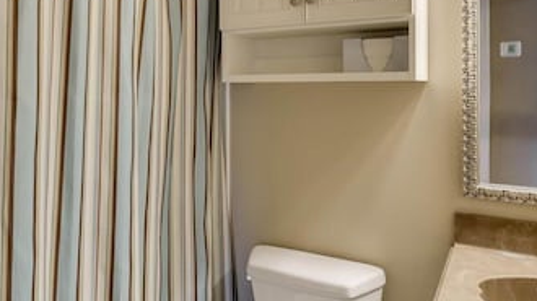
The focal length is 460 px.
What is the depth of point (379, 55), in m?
1.48
